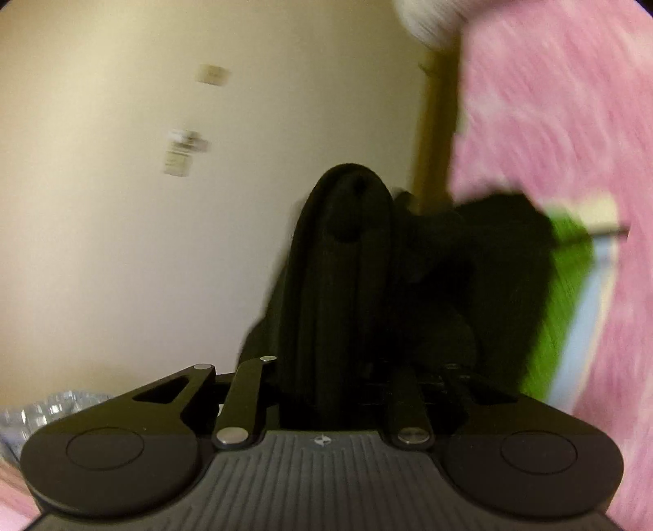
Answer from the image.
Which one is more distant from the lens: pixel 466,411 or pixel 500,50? Pixel 500,50
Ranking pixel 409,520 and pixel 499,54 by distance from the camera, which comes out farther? Pixel 499,54
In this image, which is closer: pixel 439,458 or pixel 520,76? Pixel 439,458
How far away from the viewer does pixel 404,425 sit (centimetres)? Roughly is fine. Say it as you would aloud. Six centimetres
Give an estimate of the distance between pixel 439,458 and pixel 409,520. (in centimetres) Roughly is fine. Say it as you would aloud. Two centimetres
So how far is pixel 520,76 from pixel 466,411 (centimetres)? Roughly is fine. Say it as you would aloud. Fifty-three centimetres
